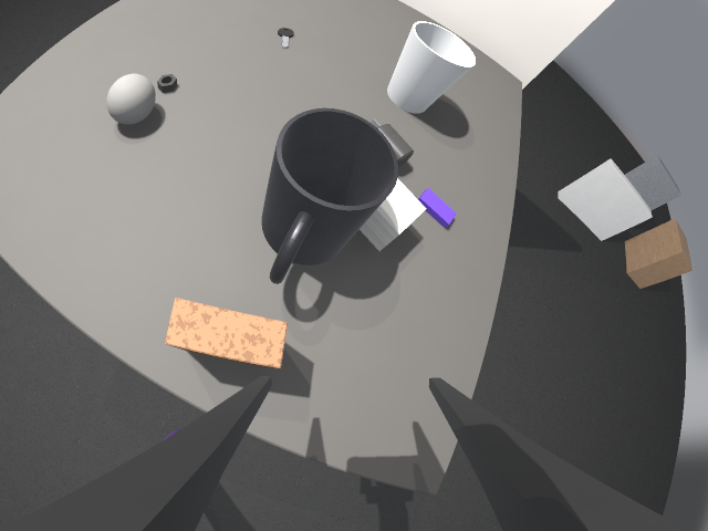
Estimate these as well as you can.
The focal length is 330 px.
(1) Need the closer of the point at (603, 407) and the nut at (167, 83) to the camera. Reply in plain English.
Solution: Between the point at (603, 407) and the nut at (167, 83), the lens is nearest to the nut at (167, 83).
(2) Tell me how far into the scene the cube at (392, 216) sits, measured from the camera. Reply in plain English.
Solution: From where the picture was taken, the cube at (392, 216) is about 0.266m away.
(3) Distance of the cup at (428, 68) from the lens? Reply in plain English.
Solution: The camera sees the cup at (428, 68) at a depth of 0.301m.
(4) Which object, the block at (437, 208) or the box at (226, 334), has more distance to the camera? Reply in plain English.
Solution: From the camera's viewpoint, the farther of the block at (437, 208) and the box at (226, 334) is the block.
